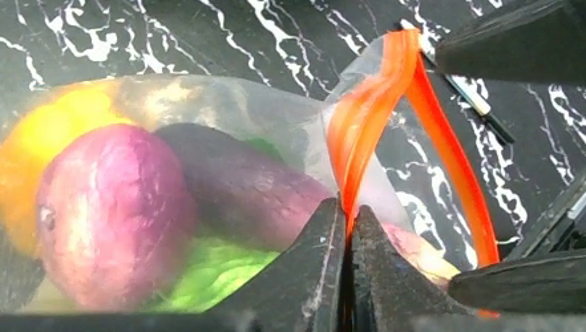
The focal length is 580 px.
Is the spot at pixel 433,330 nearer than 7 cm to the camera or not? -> Yes.
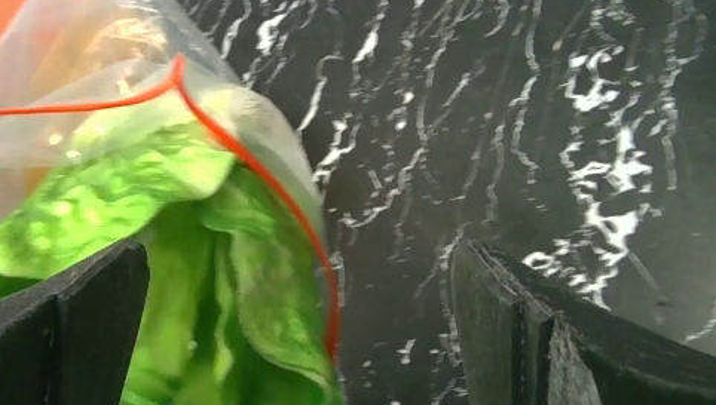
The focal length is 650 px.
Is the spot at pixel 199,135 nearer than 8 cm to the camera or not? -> No.
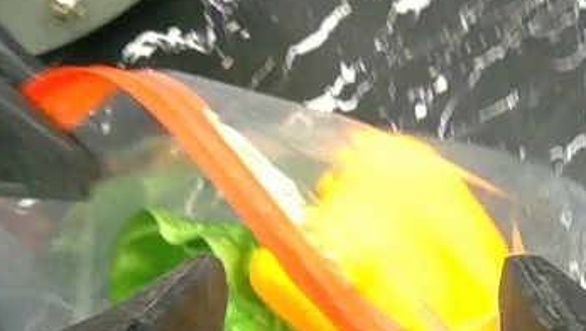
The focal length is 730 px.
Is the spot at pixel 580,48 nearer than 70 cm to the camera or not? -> Yes.
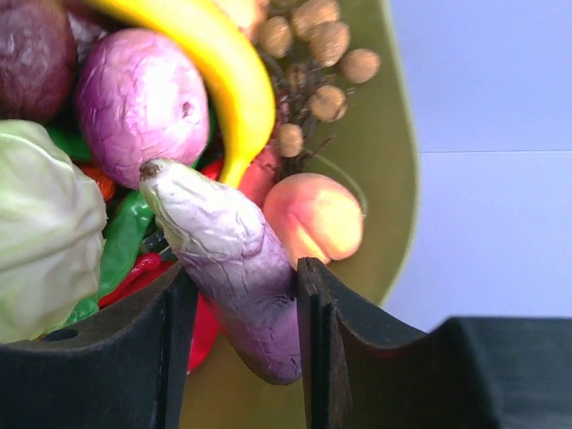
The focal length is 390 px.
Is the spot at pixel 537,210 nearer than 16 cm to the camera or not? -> No.
